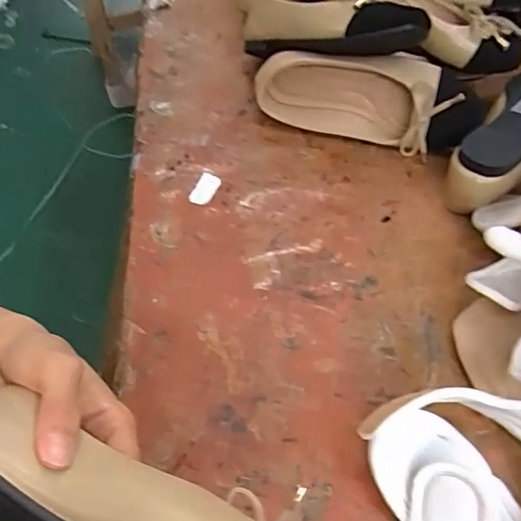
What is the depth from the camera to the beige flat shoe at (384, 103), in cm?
51.5
